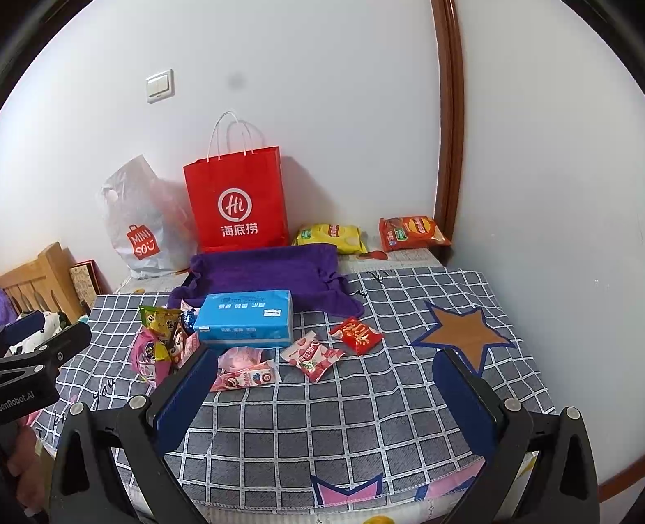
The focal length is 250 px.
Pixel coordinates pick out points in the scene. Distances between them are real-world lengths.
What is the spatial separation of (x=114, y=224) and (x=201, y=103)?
38.8cm

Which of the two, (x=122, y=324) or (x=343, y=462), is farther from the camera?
(x=122, y=324)

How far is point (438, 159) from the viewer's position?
2.163ft

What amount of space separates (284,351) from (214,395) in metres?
0.13

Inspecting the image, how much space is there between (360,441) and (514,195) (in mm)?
544

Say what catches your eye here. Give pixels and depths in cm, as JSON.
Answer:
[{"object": "small red packet", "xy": [356, 334], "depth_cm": 37.1}, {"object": "pink-and-white packet", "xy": [312, 355], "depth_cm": 34.6}, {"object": "pink packet", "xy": [242, 373], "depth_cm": 30.8}]

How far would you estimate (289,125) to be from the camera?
58.5 centimetres

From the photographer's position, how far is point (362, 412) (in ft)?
0.90

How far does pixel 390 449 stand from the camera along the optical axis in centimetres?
22.3

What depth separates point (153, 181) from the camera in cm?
50.4

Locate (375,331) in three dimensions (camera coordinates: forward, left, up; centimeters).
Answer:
(38.0, -8.3, -10.7)

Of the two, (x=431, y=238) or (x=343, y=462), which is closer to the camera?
(x=343, y=462)

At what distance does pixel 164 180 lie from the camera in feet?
1.98

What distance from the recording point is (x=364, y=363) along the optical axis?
0.35 meters

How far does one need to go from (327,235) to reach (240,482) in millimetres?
572

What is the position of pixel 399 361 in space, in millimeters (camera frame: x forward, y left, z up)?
(337, -112, -143)

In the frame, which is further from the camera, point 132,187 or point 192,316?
point 132,187

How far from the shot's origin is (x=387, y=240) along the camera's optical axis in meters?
0.66
